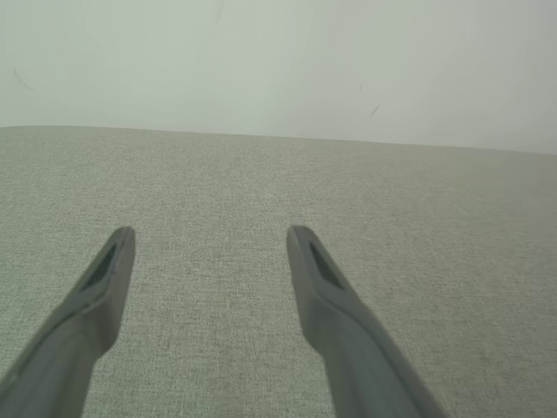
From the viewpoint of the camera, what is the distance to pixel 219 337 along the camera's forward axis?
0.210 m

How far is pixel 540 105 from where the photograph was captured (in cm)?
72.8

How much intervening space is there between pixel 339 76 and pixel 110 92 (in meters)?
0.374

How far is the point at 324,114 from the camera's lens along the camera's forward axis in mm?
675

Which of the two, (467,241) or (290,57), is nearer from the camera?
(467,241)

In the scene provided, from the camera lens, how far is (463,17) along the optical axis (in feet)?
2.096

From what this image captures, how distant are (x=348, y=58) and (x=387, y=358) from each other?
0.631 meters

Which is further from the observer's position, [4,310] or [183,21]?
[183,21]

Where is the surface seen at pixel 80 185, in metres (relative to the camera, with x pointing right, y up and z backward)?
(-0.175, 0.022, -0.313)

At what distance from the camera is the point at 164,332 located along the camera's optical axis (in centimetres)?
20.5

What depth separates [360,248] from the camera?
0.293 meters

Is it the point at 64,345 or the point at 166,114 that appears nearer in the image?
the point at 64,345

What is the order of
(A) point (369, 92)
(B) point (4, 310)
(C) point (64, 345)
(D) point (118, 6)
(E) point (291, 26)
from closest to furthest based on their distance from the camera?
(C) point (64, 345), (B) point (4, 310), (D) point (118, 6), (E) point (291, 26), (A) point (369, 92)

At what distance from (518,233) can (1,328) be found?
38.6cm

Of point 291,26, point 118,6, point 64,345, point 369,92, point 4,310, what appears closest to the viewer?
point 64,345

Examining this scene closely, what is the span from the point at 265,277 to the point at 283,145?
242mm

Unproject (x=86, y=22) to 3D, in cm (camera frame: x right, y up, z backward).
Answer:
(-28.8, 28.6, -53.9)

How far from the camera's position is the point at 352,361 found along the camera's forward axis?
73mm

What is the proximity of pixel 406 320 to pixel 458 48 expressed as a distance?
56.1 cm

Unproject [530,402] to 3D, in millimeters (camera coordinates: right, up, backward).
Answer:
(132, -103, -216)

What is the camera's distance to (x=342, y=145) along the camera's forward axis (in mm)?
486

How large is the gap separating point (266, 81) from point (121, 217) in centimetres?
42.5

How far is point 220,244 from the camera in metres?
0.270
